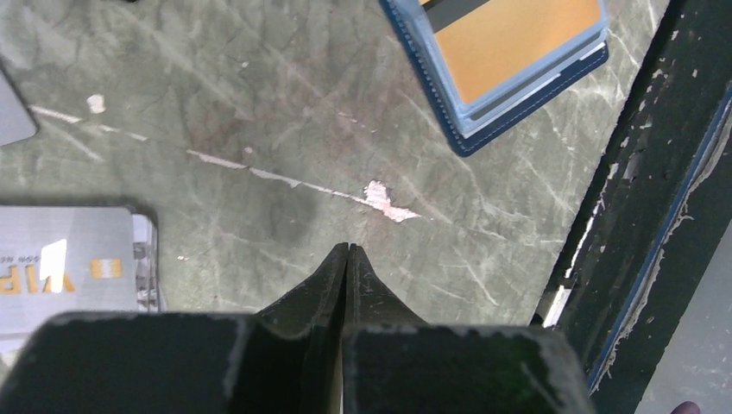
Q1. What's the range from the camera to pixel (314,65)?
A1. 0.167 metres

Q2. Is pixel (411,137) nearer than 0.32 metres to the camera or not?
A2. yes

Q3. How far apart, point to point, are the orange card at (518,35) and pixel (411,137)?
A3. 0.066 metres

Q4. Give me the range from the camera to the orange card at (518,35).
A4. 0.168 metres

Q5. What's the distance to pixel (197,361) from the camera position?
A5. 0.031 metres

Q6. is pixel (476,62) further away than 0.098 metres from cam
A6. yes

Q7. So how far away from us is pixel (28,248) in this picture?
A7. 0.146 metres

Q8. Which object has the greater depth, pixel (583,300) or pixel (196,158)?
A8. pixel (583,300)

